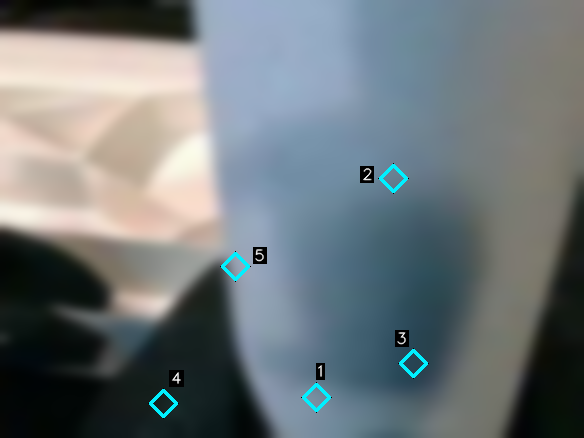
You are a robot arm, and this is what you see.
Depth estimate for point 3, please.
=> The camera is 0.059 meters from point 3.
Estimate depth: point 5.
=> Approximately 0.067 meters.
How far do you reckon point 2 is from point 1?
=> Around 0.029 meters, point to point.
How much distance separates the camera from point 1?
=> 0.065 meters, roughly.
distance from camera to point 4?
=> It's about 0.064 meters away.
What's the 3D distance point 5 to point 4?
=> I'd say 0.018 meters.
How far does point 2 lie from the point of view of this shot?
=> It's 0.050 meters away.
